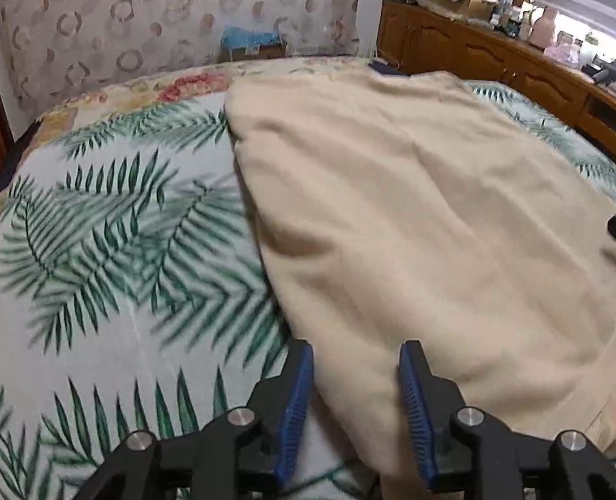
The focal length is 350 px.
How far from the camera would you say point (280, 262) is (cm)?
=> 17.2 centimeters
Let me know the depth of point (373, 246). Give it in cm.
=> 16.6 centimeters
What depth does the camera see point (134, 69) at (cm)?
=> 160.5 centimeters
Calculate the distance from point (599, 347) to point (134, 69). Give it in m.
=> 2.155 meters
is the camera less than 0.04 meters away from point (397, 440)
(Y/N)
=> N
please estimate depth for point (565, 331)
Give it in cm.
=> 13.7 centimeters
